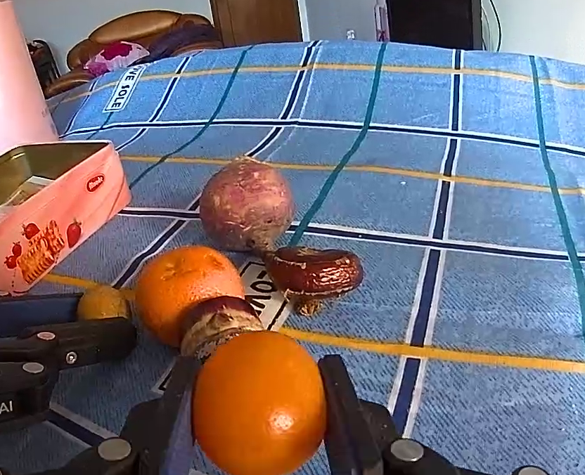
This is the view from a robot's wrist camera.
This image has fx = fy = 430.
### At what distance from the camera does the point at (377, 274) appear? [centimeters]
Around 20.7 centimeters.

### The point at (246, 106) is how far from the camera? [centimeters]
Around 41.6 centimeters.

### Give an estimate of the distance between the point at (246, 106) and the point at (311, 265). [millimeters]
Around 281 millimeters.

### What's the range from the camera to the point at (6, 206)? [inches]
Around 13.0 inches.

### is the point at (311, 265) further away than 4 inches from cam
Yep.

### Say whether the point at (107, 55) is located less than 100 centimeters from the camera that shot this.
Nope.

